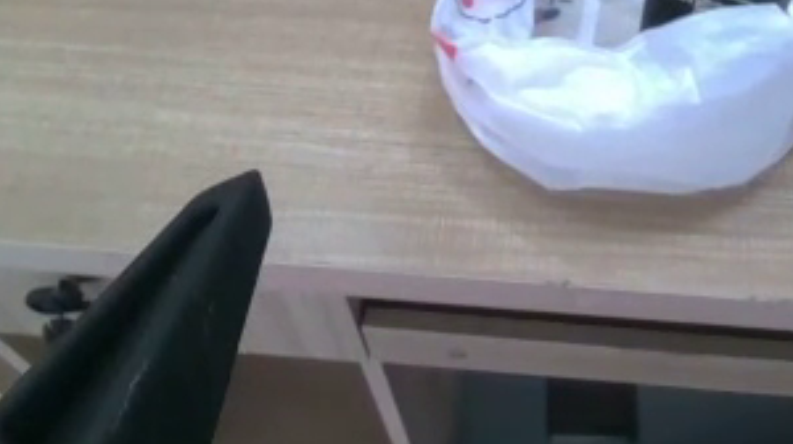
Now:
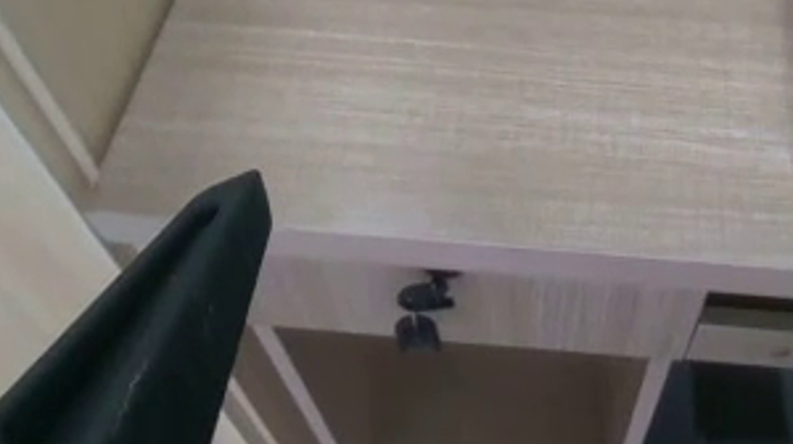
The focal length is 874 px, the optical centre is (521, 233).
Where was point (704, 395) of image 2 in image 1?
[556, 395]
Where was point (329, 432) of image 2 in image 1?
hidden
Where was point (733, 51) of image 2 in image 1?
[384, 51]
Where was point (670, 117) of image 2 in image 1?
[299, 118]
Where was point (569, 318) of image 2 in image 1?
hidden
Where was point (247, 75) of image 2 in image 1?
out of view
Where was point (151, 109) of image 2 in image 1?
out of view
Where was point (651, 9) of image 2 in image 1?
[314, 10]
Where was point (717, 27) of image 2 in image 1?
[376, 28]
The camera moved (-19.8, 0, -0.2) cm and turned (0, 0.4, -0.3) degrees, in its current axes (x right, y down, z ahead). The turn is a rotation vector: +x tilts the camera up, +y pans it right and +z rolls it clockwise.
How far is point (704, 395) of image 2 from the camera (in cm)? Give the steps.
In image 1: (556, 395)
Lens distortion: small
Corrected for the turn = (556, 395) rotated by (0, -0.4, 0.3) degrees = (549, 395)
Disparity in x = 549 - 704 = -155 px
Pixels from centre = 549 - 521 = 28 px
Depth = (focal length × move right - pixels from centre × move ahead) / disparity = (874 × (-19.8) - 28 × (-0.2)) / (-155) = (-17305.2 - (-5.6)) / (-155) = -17299.6 / (-155) = 111.6 cm
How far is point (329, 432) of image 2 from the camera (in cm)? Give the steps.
In image 1: hidden, so can't triangulate
Depth by eye ≈ 76.9 cm
